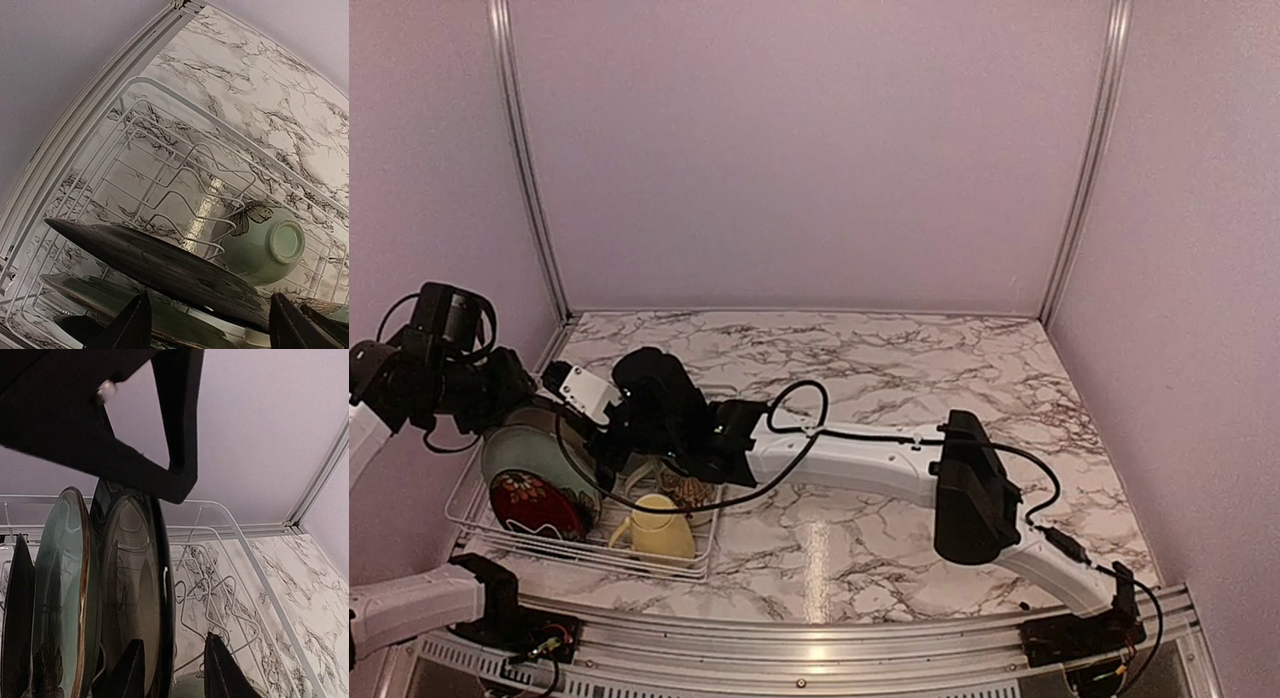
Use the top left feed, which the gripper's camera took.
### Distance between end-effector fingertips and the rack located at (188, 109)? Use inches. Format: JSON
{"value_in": 12.8}

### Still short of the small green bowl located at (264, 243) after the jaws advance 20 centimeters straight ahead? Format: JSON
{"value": false}

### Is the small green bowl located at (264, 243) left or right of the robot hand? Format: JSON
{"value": "right"}

